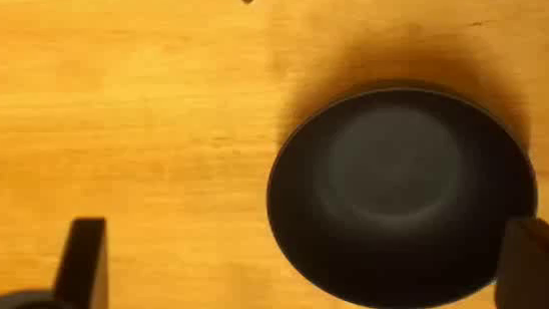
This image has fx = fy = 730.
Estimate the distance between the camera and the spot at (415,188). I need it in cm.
57.1

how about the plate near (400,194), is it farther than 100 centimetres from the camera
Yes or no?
no

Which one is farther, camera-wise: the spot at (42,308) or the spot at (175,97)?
spot at (175,97)

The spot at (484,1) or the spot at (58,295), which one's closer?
spot at (58,295)

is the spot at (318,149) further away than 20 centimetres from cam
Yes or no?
yes

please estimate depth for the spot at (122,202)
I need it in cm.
61.5

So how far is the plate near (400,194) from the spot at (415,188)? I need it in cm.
1.2

